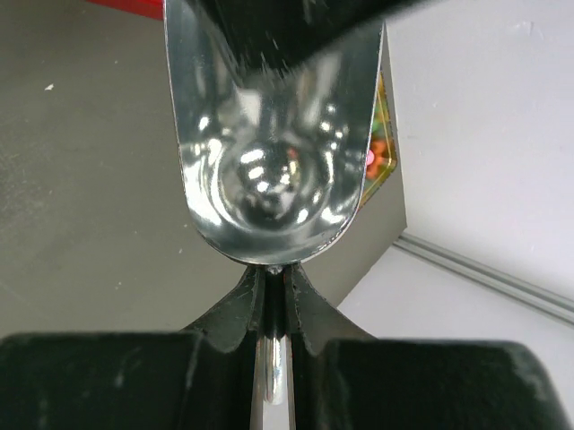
What distance separates the metal scoop seen at [269, 151] from point [369, 324]?

About 596 millimetres.

What's the distance from my viewpoint to the metal scoop seen at [269, 151]?

Approximately 114 millimetres.

Which is the more faraway one, point [369, 324] or point [552, 169]?

The more distant is point [369, 324].

Could you figure out which of point [448, 96] and point [148, 136] is farther away?

Point [448, 96] is deeper.

